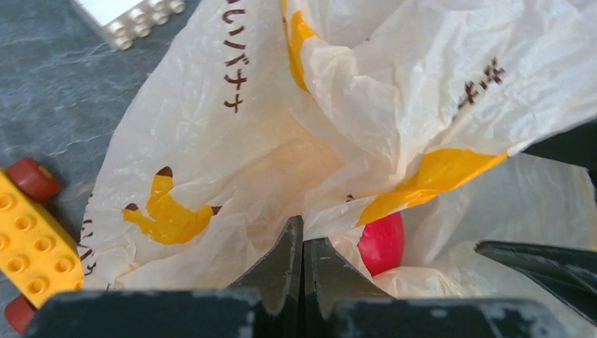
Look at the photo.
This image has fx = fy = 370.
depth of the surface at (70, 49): 26 centimeters
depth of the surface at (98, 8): 24 centimeters
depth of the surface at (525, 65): 13 centimeters
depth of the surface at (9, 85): 24 centimeters
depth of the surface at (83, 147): 25 centimeters
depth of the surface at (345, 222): 13 centimeters
